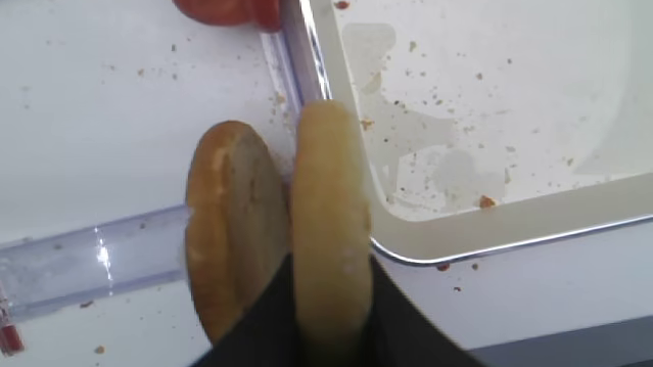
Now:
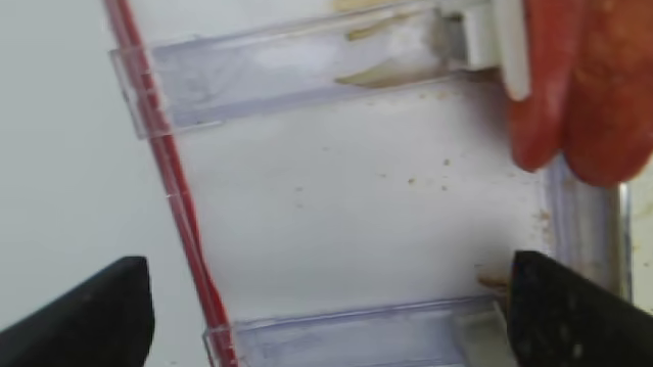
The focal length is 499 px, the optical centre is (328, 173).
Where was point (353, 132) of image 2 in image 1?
[71, 20]
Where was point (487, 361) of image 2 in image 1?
hidden
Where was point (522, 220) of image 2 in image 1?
[260, 106]
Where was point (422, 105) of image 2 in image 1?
out of view
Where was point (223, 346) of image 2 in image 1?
out of view
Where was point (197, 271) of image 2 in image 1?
out of view
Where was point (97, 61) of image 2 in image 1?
out of view
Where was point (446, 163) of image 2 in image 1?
[173, 48]
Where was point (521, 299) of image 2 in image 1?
on the gripper
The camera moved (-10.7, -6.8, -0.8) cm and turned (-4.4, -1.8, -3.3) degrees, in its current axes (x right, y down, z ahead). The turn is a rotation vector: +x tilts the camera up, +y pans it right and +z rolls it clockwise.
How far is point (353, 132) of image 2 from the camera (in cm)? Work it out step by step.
Same point in image 1: (71, 20)
Lens distortion: small
Corrected for the turn = (71, 20) rotated by (4.4, 1.8, 3.3) degrees = (94, -35)
Shift in x = 94 - 353 = -259 px
Pixels from centre = 94 - 328 = -234 px
Depth = (focal length · move right - pixels from centre · move ahead) / shift = (499 · (-10.7) - (-234) · (-0.8)) / (-259) = (-5339.3 - 187.2) / (-259) = -5526.5 / (-259) = 21.3 cm
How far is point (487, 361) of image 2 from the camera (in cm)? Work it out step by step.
Same point in image 1: hidden, so can't triangulate
Estimated depth ≈ 20.4 cm
